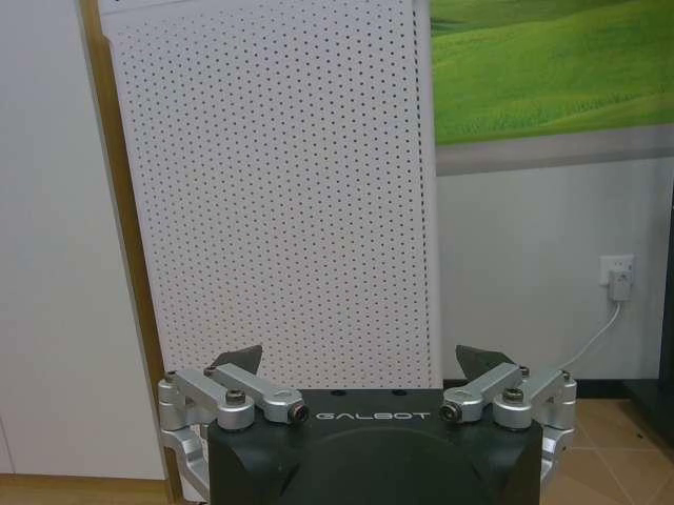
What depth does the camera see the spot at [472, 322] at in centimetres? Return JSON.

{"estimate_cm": 123.8}

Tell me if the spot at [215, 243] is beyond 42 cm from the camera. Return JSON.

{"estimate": true}

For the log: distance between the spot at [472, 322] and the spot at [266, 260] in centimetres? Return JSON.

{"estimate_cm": 75.0}

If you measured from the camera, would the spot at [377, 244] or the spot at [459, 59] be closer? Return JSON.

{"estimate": "spot at [377, 244]"}

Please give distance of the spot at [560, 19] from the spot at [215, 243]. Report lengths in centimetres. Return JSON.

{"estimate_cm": 101.6}

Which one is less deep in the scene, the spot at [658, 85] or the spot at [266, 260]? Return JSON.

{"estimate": "spot at [266, 260]"}

